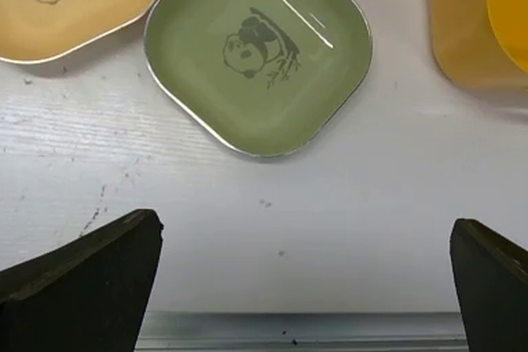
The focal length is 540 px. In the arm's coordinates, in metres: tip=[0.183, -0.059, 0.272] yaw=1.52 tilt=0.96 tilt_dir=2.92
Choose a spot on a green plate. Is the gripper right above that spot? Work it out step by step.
Green plate: at (259, 46)
Spot straight below the gripper: (232, 205)
Error right in the image ≈ 0.017 m
Error up in the image ≈ 0.123 m
Image right, in the arm's axes = (cos(yaw), sin(yaw)) = (cos(1.52), sin(1.52)) = (0.051, 0.999)
Image up, in the arm's axes = (-sin(yaw), cos(yaw)) = (-0.999, 0.051)
Move = error right × image right + error up × image up = 0.017 × (0.051, 0.999) + 0.123 × (-0.999, 0.051) = (-0.122, 0.023) m
Goal = tip + move = (0.183, -0.059) + (-0.122, 0.023) = (0.061, -0.036) m
Length of the move = √((-0.122)² + 0.023²) = 0.124 m
Lined up (within 0.02 m)? 0.124 ≥ 0.02, so no
